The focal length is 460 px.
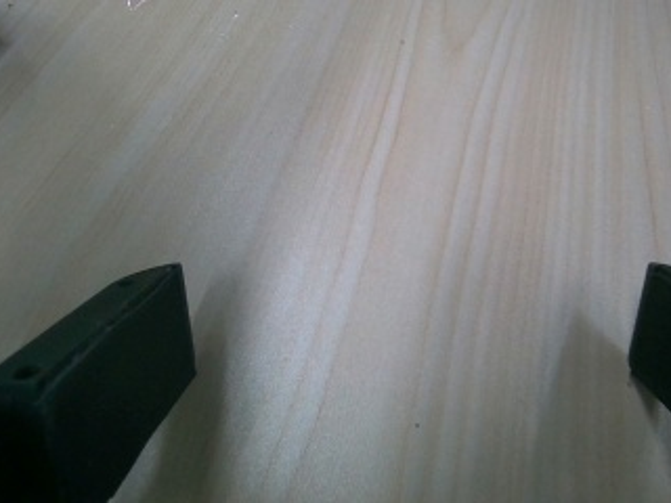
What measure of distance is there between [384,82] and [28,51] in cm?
11.1

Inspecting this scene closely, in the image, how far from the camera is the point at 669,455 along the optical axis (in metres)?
0.087

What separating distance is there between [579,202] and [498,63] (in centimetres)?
5.3

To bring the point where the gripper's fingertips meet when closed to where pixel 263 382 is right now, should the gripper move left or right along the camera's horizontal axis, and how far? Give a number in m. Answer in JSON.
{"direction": "left", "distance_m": 0.032}

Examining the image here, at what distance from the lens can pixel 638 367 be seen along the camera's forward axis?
9.2 cm

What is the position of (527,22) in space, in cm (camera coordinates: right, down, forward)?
(6.4, -7.6, 14.6)

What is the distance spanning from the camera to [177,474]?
3.57 inches

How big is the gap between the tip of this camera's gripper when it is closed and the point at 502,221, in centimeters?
3.0

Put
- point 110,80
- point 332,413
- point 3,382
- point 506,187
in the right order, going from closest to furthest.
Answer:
point 3,382
point 332,413
point 506,187
point 110,80

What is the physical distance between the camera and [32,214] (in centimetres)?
11.9

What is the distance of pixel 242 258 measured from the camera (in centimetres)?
11.1

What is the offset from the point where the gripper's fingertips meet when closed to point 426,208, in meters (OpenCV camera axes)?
(0.006, -0.019, 0.003)

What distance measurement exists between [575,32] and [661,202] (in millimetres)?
66

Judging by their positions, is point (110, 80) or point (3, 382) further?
point (110, 80)

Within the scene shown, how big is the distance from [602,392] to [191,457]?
8.6 cm

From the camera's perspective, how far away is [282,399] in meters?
0.096

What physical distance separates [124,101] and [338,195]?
71mm

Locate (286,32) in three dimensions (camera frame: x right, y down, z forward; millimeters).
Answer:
(-16, -71, 147)

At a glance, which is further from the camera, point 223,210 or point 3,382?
point 223,210

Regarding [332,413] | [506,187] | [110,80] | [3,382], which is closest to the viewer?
[3,382]

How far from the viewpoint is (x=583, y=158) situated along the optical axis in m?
0.121

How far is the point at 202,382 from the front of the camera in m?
0.098

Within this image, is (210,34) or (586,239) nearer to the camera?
(586,239)

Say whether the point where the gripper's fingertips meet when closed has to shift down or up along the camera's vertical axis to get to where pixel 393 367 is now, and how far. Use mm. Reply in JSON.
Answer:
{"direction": "down", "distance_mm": 18}

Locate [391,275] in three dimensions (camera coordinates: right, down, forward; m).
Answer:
(0.013, 0.006, 0.108)

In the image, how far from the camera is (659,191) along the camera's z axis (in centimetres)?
11.5

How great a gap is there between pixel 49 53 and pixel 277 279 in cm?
10.8
